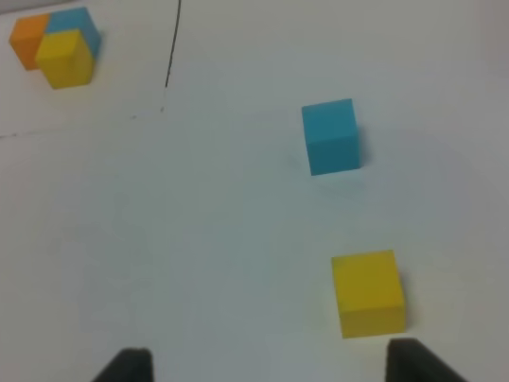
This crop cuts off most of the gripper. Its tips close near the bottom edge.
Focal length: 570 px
Is the yellow cube at 368,293 rightward of where the gripper currently is?
[a] Yes
[b] No
[a]
Is the sky-blue cube at 330,136 on the left or right of the gripper as seen in the photo?
[a] left
[b] right
[b]
Report the distance the sky-blue cube at 330,136 lies ahead of the fingertips along the gripper's heading.
[a] 32.6 cm
[b] 68.5 cm
[a]
Distance from the jaw tips to the yellow cube at 368,293 along the approach axis?
[a] 11.6 cm
[b] 21.3 cm
[b]
